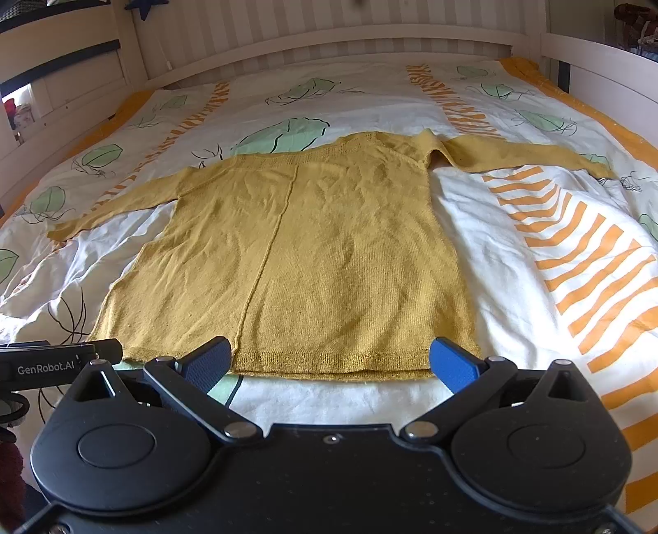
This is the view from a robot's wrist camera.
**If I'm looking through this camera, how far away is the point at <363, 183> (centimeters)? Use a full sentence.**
The depth of the point at <363, 183> is 38.1 cm.

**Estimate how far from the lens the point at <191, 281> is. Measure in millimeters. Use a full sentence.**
In camera coordinates, the point at <191, 281> has a depth of 293 mm.

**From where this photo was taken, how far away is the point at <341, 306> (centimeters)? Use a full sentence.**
The depth of the point at <341, 306> is 23.6 cm.

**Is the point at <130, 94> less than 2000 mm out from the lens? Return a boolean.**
true

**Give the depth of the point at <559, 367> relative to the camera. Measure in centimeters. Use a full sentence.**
From the viewpoint of this photo, the point at <559, 367> is 7.2 cm away.

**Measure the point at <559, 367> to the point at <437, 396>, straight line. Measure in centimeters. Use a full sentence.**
The point at <559, 367> and the point at <437, 396> sit about 11.9 cm from each other.

